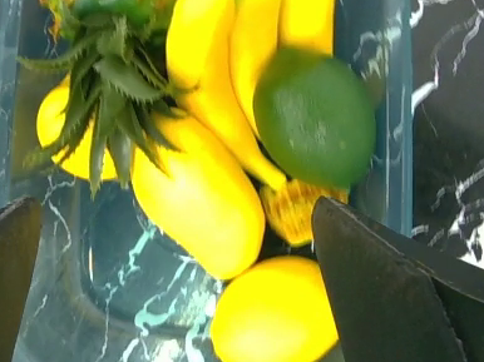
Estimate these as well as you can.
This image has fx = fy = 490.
- moving the green fruit @ (x=314, y=110) right: does that increase its distance from the gripper?
- yes
- In reach or out of reach: with a 4 inches straight-line reach from the fingertips, is the yellow fruit @ (x=271, y=330) within reach?
- no
- Tell me if the green fruit @ (x=314, y=110) is up or down from the yellow fruit @ (x=271, y=330) in this photo.
- up
- Does a 3 inches forward stroke of the gripper carry the fingertips past the green fruit @ (x=314, y=110)?
- no
